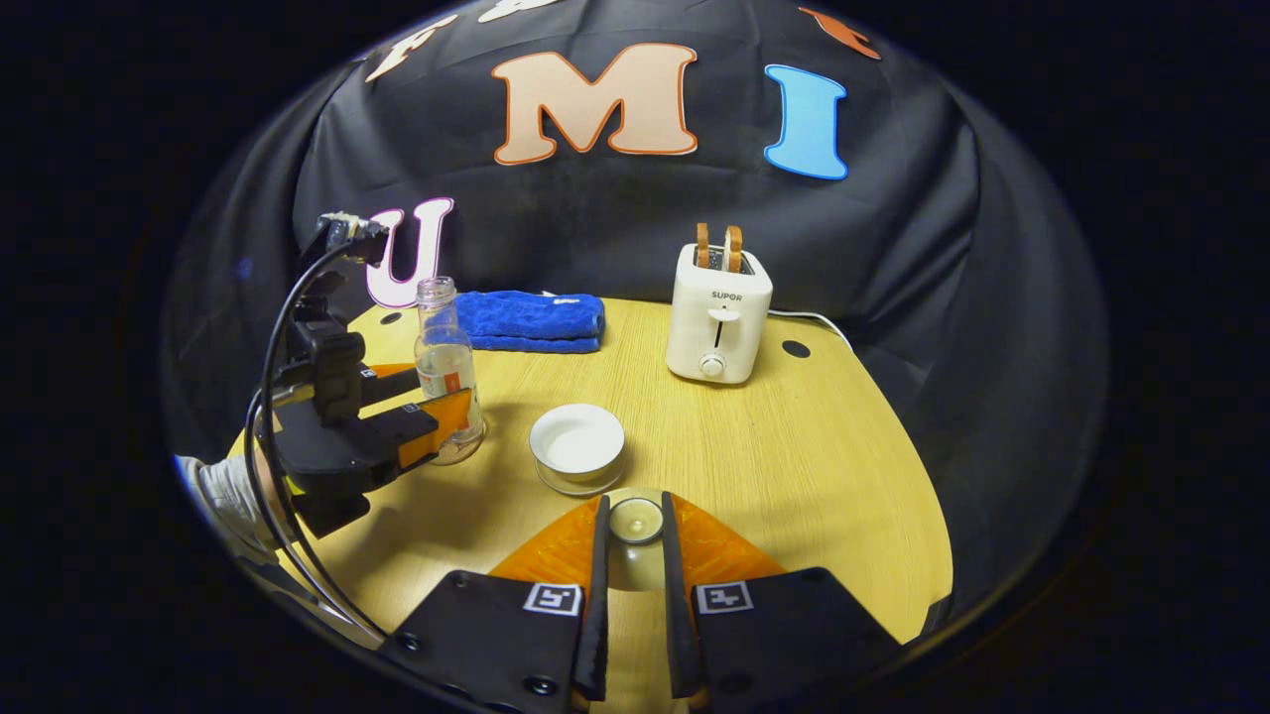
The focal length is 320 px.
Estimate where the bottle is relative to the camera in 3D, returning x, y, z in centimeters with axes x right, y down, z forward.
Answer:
-17.4, -2.1, 24.8
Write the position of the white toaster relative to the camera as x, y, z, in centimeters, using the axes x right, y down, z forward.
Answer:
10.1, -9.0, 36.6
